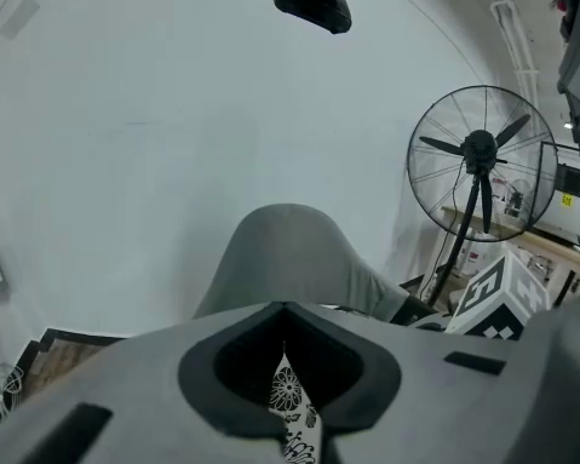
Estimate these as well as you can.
> How far away does the point at (x=446, y=229) sit from the point where this was shot? Use a full sentence.
The photo places the point at (x=446, y=229) at a depth of 0.812 metres.
> If I'm looking through this camera, how far away is the point at (x=275, y=228)? Use a full sentence.
The point at (x=275, y=228) sits 0.427 metres from the camera.
> Tell me the distance between the camera and the point at (x=228, y=96). Use a full sentence.
The camera depth at the point at (x=228, y=96) is 0.504 metres.
> What's the depth of the point at (x=327, y=302) in this frame? Use a full sentence.
Measured from the camera, the point at (x=327, y=302) is 0.515 metres away.
